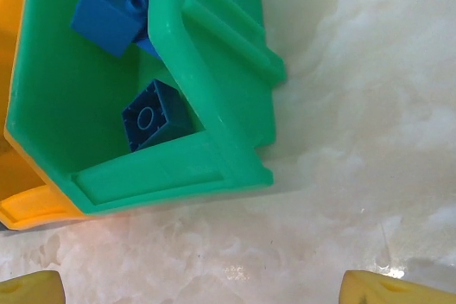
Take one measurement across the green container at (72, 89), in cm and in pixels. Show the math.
Actual span ~ 13.6 cm
Edge pixels: (13, 81), (281, 81)
Apparent span = 281 - 13 = 268 px
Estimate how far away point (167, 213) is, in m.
0.199
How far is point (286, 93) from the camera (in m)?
0.159
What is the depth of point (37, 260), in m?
0.306
